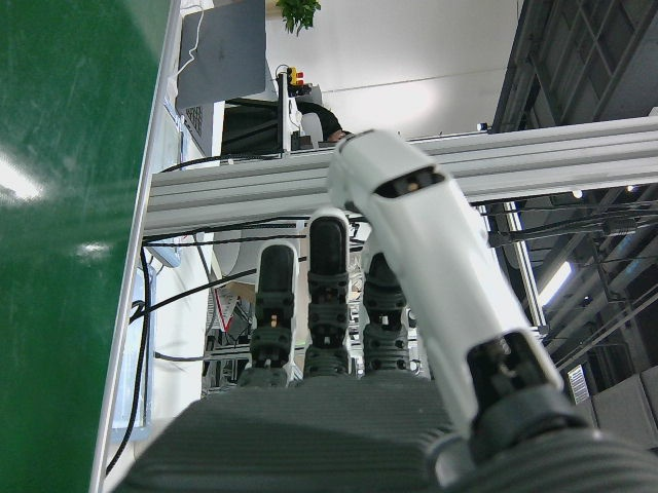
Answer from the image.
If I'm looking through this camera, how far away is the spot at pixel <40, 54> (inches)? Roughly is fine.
9
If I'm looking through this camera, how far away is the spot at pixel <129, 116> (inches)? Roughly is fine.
13
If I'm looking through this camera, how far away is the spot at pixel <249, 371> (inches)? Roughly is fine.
7
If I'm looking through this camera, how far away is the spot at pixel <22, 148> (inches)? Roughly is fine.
9
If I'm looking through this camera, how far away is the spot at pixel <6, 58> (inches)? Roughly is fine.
8
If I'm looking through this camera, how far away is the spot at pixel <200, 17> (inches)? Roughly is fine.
50
